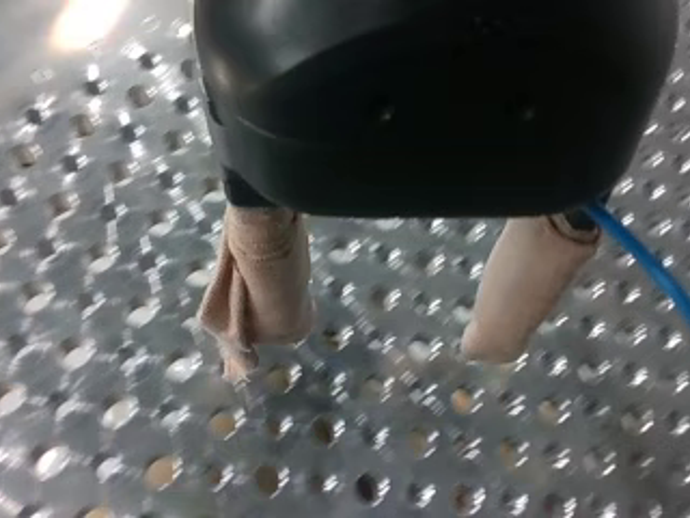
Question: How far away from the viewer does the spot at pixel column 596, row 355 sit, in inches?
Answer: 8.4 inches

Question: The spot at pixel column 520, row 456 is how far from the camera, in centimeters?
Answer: 19.4 centimeters

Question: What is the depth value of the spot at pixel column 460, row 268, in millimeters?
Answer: 216 millimeters

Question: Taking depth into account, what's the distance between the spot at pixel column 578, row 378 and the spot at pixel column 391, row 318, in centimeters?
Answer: 6.4 centimeters

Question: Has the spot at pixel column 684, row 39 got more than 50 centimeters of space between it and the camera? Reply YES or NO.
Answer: NO

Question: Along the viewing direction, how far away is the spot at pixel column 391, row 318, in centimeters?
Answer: 20.4 centimeters

